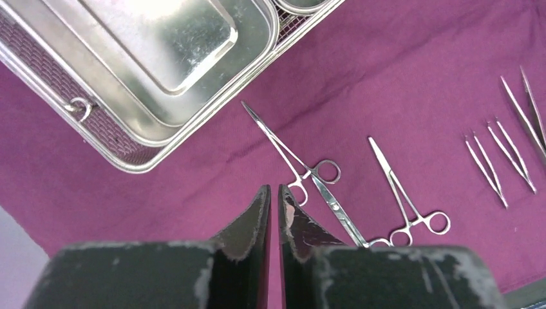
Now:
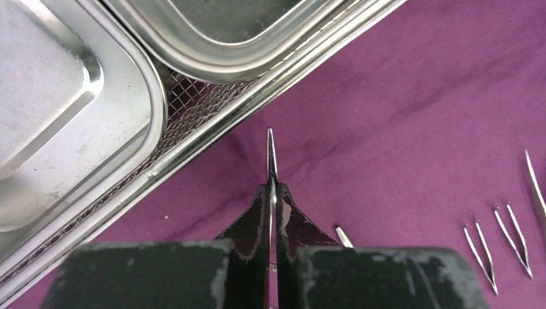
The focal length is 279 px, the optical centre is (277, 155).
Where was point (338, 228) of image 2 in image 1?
[370, 138]
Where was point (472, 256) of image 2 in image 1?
[478, 169]
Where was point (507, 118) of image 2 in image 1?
[482, 53]
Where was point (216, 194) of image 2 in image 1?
[290, 108]
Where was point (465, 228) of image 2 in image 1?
[466, 141]
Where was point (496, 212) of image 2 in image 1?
[489, 128]
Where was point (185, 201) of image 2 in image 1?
[271, 113]
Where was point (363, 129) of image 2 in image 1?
[381, 62]
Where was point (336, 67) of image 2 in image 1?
[362, 24]
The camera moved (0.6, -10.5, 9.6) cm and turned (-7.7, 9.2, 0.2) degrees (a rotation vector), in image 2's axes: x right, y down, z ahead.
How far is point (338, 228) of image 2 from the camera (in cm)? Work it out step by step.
In image 1: (370, 138)
Lens distortion: small
Corrected for the turn = (370, 138) rotated by (7.7, -9.2, -0.2) degrees = (323, 101)
Disparity in y = 101 - 228 = -127 px
Pixels from centre = 101 - 155 = -54 px
Depth = (focal length × move down - pixels from centre × move ahead) / disparity = (279 × (-10.5) - (-54) × 9.6) / (-127) = (-2929.5 - (-518.4)) / (-127) = -2411.1 / (-127) = 19.0 cm
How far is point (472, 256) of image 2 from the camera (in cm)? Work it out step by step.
In image 1: (478, 169)
Lens distortion: small
Corrected for the turn = (478, 169) rotated by (7.7, -9.2, -0.2) degrees = (417, 131)
Disparity in y = 131 - 256 = -125 px
Pixels from centre = 131 - 155 = -24 px
Depth = (focal length × move down - pixels from centre × move ahead) / disparity = (279 × (-10.5) - (-24) × 9.6) / (-125) = (-2929.5 - (-230.4)) / (-125) = -2699.1 / (-125) = 21.6 cm
